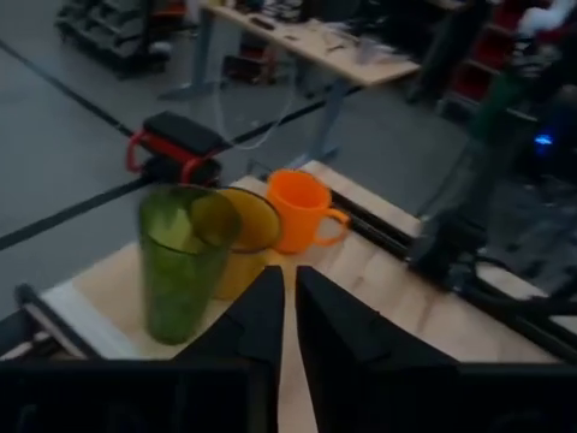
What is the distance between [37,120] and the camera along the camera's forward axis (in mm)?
2198

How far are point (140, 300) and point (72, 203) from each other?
159.6 centimetres

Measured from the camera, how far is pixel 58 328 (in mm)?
360

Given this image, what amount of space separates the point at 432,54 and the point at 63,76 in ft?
12.14

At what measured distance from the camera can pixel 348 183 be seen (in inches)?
41.51

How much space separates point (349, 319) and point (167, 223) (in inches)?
12.13

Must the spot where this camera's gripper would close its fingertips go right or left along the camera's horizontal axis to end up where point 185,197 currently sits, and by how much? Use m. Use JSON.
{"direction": "left", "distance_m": 0.098}

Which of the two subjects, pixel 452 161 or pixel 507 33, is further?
pixel 507 33

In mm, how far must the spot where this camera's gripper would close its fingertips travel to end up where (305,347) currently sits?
21

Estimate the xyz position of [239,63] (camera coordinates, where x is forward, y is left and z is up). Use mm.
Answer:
(3659, 466, 1447)

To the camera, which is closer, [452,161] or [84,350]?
[84,350]

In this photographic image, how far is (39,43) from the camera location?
304.3 cm

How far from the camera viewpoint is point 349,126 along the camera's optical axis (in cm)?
352.6

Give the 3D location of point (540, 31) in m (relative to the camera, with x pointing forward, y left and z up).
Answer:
(2.171, -1.330, 0.979)

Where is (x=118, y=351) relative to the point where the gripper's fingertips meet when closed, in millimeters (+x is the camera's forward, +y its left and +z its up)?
(270, 174, -117)

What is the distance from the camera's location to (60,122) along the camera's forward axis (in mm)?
2257

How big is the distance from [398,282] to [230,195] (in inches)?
18.84

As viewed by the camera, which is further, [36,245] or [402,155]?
[402,155]

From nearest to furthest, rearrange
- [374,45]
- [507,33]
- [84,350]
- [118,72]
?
[84,350], [374,45], [118,72], [507,33]

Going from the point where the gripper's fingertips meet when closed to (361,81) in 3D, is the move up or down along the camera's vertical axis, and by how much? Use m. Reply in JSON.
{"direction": "up", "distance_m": 0.743}

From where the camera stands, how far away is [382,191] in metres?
2.81

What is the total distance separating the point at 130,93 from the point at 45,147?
1002 mm

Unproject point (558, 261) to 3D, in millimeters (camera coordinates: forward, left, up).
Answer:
(2516, -1656, -279)

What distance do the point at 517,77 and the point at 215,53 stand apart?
345.3cm

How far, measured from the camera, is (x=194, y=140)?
202.0cm

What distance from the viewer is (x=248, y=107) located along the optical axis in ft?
10.67

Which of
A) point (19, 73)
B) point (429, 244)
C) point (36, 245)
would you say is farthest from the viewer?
point (19, 73)
